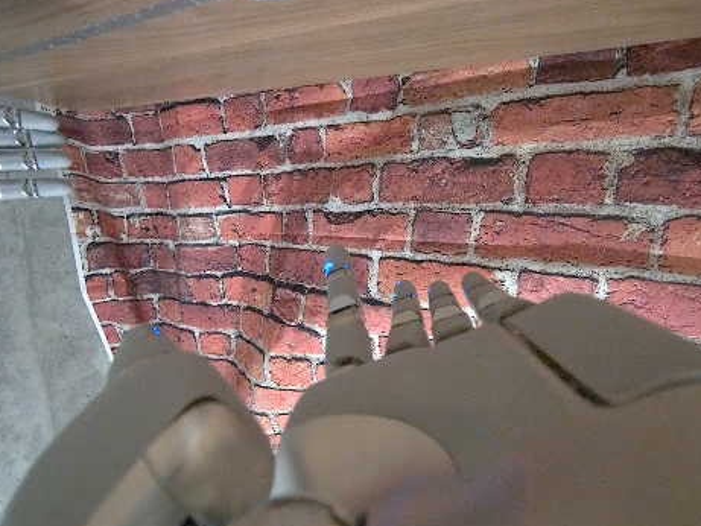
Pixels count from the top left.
> Estimate how far pixel (11, 458) lies from pixel (634, 34) in the physical scene. Report lengths in millimeters.
1299
> Estimate how far pixel (615, 76) lies from pixel (578, 274) in the physical scene. Report lengths in millimeters.
223
> Estimate how far pixel (411, 72) lies from pixel (171, 90) in the physical scene. Report lengths in millimeters.
431
> Pixel (493, 49) — depth, in millimeters?
428
